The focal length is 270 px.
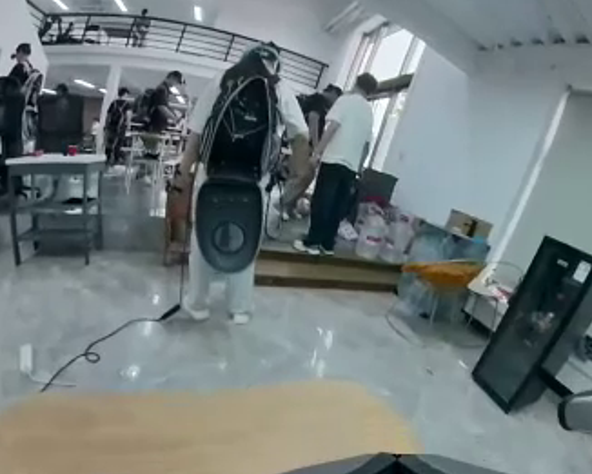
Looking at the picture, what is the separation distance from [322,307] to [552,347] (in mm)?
1648

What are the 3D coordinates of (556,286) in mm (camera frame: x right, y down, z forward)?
(1361, 183, 1018)

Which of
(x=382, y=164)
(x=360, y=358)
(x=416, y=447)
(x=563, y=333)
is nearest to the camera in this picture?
(x=416, y=447)

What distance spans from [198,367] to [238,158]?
1.04 m

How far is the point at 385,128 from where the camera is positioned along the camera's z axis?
16.029 feet

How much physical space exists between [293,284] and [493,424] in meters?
1.87

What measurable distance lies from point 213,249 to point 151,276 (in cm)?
104.7

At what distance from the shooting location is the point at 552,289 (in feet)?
3.39

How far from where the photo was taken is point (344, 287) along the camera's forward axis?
2549 millimetres

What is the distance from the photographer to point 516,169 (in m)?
2.14

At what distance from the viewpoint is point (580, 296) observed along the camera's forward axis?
873 millimetres

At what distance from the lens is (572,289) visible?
0.92m

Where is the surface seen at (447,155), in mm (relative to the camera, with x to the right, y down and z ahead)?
(1733, -1087, 3045)

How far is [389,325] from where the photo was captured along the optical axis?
1983mm

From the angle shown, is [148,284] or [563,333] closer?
[563,333]

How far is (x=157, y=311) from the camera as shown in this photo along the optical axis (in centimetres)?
176.2

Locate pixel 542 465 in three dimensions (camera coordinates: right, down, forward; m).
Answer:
(1.159, 1.115, 0.667)

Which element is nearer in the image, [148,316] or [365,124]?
[148,316]

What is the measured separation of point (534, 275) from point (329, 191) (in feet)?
6.36

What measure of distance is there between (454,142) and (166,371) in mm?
3492

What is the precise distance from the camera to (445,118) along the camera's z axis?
10.330 feet

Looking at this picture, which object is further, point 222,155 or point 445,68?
point 445,68

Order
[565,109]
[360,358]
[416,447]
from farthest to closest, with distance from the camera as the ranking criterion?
1. [565,109]
2. [360,358]
3. [416,447]
